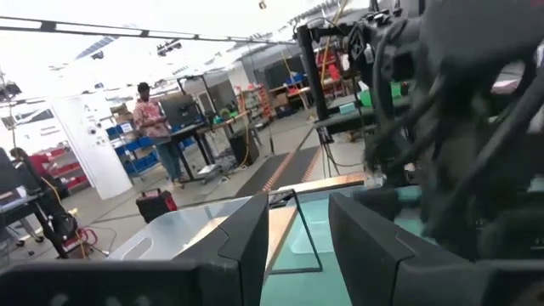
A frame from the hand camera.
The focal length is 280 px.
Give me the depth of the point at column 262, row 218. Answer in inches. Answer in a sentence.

The point at column 262, row 218 sits 3.2 in from the camera.

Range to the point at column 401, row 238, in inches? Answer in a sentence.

The distance between the lens and the point at column 401, row 238 is 2.6 in.

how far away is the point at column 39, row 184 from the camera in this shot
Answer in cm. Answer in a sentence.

In this image, the depth of the point at column 39, row 184 is roughly 306.4 cm.

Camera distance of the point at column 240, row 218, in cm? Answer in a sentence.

The range from the camera to the point at column 240, row 218 is 7.9 cm.

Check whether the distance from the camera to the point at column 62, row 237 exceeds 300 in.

nope

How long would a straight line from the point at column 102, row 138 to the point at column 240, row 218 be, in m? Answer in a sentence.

The distance from the point at column 102, row 138 to the point at column 240, row 218 is 5.547 m.

